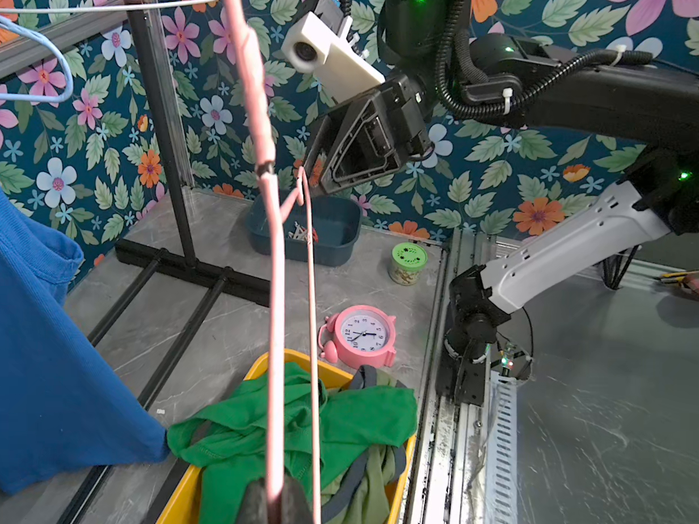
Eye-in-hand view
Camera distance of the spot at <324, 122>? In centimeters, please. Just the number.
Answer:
36.4
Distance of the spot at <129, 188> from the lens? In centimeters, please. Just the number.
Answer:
85.7
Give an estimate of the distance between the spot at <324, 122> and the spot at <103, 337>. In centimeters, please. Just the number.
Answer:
57.3
